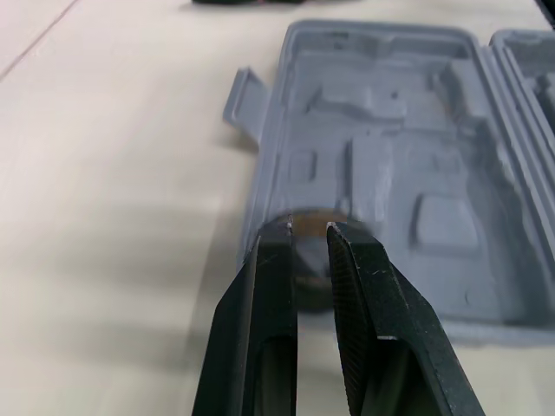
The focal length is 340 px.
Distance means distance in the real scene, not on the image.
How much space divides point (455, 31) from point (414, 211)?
0.144 meters

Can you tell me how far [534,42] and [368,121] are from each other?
0.129 meters

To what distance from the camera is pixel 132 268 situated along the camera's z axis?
0.145 meters

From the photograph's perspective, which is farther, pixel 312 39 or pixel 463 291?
pixel 312 39

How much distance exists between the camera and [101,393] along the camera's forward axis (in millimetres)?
117

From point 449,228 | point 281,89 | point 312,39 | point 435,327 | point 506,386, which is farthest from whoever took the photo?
point 312,39

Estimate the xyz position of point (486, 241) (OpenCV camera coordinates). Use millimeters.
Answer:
(88, 15, 144)

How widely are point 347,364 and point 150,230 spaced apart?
0.373 ft

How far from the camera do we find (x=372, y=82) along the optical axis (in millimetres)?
214

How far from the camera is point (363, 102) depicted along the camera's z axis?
0.186m

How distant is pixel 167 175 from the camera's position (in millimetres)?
173

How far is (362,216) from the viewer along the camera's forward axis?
0.481ft

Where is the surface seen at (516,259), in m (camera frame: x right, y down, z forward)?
(0.097, 0.021, 0.137)

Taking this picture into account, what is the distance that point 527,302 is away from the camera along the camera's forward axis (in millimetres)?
126

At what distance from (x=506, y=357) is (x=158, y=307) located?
13.1cm

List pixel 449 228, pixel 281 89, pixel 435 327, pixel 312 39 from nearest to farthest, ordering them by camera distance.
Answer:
1. pixel 435 327
2. pixel 449 228
3. pixel 281 89
4. pixel 312 39

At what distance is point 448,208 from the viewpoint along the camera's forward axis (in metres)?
0.154

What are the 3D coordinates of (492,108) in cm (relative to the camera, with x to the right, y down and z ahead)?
(11.5, -5.3, 18.2)

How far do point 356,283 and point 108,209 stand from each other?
136mm

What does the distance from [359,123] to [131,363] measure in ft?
0.508

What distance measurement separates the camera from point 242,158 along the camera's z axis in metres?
0.180

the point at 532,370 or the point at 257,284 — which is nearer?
the point at 257,284

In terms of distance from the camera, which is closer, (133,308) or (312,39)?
(133,308)
